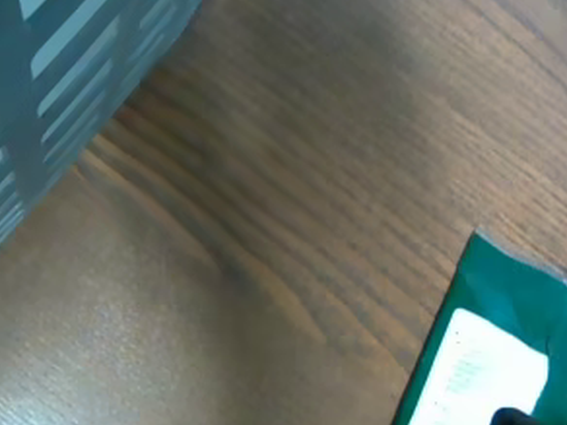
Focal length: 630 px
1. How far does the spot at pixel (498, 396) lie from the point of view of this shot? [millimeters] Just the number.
308
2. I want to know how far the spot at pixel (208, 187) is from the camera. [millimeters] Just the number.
296
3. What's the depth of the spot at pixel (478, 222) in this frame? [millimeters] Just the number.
334
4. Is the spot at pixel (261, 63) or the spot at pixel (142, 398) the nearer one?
spot at pixel (142, 398)
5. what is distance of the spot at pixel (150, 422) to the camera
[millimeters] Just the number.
269
